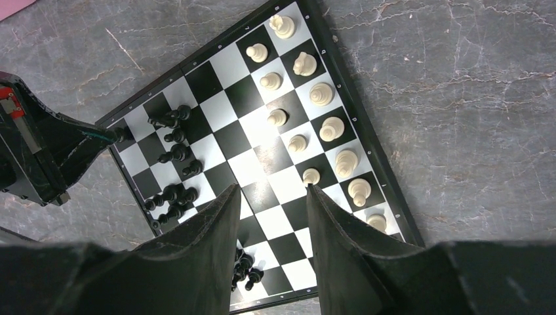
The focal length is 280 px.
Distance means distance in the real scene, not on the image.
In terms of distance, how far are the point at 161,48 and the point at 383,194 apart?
0.270 meters

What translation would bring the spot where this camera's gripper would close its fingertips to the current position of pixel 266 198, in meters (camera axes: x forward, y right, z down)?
(0.139, -0.009, 0.023)

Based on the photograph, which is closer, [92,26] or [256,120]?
[256,120]

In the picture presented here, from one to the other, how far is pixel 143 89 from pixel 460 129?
0.310 meters

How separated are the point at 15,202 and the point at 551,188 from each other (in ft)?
2.213

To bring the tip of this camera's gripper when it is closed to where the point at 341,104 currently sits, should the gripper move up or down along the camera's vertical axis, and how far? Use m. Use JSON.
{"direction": "up", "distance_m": 0.064}

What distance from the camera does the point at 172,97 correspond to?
0.962ft

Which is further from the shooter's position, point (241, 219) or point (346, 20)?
point (241, 219)

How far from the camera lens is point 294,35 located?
0.795 ft

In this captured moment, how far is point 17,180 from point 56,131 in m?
0.047

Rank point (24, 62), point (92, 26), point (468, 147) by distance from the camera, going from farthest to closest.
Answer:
point (24, 62) > point (92, 26) > point (468, 147)

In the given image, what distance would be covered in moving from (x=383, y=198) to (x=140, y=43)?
0.299 m

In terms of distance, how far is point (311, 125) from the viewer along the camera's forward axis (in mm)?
257

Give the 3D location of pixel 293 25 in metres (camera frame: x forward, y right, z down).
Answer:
(0.237, 0.014, -0.112)

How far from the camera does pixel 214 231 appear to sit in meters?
0.086

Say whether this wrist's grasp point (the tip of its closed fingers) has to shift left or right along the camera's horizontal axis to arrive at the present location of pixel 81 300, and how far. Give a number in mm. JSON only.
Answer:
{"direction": "left", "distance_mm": 21}

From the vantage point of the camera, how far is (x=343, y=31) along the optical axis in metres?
0.246

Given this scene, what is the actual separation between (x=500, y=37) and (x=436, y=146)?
0.304 feet

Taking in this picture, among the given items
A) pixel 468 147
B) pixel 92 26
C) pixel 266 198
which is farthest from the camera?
pixel 92 26

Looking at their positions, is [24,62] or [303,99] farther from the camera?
[24,62]

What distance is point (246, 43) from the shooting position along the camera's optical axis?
0.843 ft

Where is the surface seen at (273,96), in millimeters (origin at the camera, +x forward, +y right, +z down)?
(261, -3, -57)

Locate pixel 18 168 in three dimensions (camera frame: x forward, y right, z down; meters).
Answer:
(0.194, -0.180, 0.007)

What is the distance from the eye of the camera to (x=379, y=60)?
0.796 ft

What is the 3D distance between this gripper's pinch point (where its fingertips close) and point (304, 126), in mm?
122

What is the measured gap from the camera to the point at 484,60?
22.0 centimetres

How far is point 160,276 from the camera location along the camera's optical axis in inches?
1.87
